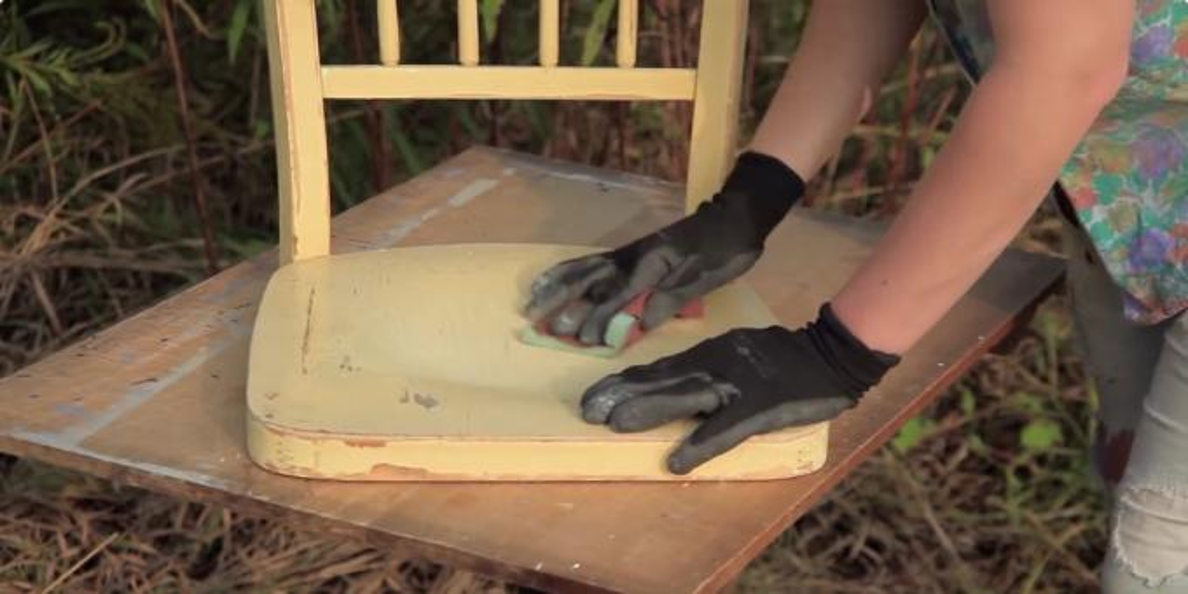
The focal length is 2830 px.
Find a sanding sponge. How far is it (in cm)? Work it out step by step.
Location: (614, 334)
Edges: (521, 341), (704, 310)
Apparent size = √((704 - 521)² + (341 - 310)²) = 186 px
Actual size ≈ 13.4 cm
Distance = focal length × actual size / apparent size = 2830 × 13.4 / 186 = 203.9 cm
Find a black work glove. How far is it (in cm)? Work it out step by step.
Location: (739, 385)
Edges: (582, 416), (897, 357)
Apparent size = √((897 - 582)² + (416 - 357)²) = 320 px
Actual size ≈ 21.7 cm
Distance = focal length × actual size / apparent size = 2830 × 21.7 / 320 = 191.9 cm
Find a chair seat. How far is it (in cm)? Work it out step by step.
Location: (463, 379)
Edges: (254, 353), (825, 427)
Apparent size = √((825 - 254)² + (427 - 353)²) = 576 px
Actual size ≈ 40.0 cm
Distance = focal length × actual size / apparent size = 2830 × 40.0 / 576 = 196.5 cm
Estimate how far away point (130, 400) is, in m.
2.027
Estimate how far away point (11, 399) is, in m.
2.026
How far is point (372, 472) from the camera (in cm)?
190.0
